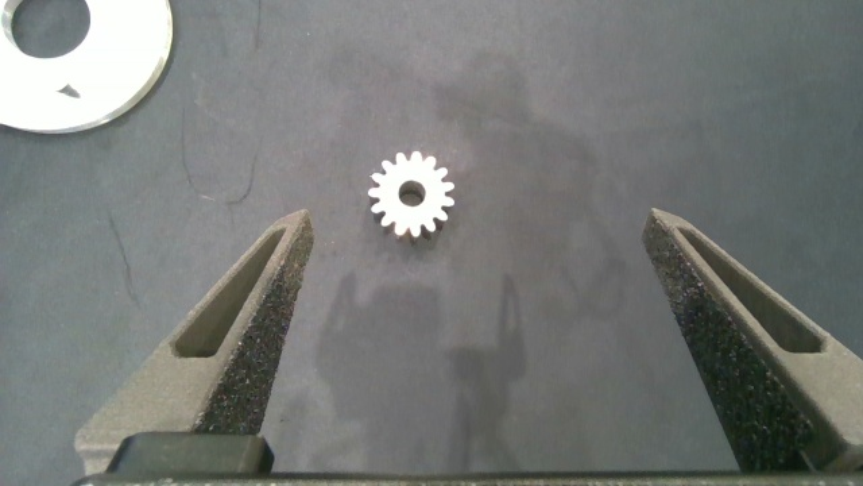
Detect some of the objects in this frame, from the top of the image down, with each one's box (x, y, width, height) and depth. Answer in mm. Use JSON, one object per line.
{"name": "silver metal ring", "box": [0, 0, 173, 132], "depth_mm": 271}
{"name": "small white gear", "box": [368, 151, 86, 87], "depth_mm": 276}

